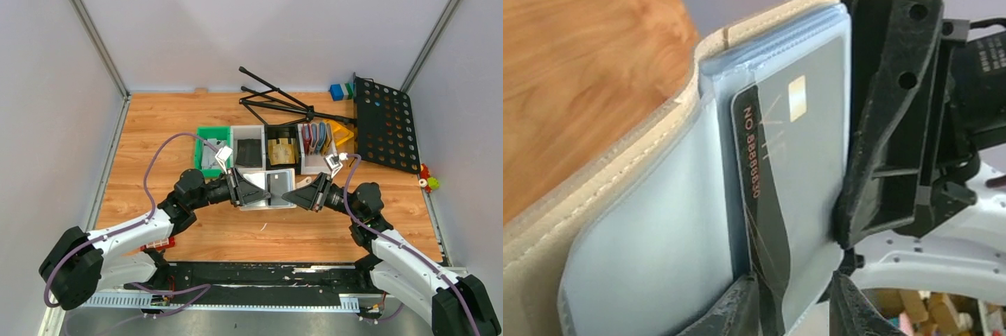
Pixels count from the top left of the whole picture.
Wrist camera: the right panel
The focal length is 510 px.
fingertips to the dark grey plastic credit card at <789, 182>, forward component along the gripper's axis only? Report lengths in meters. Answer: 0.022m
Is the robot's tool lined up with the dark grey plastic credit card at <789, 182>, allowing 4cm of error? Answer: yes
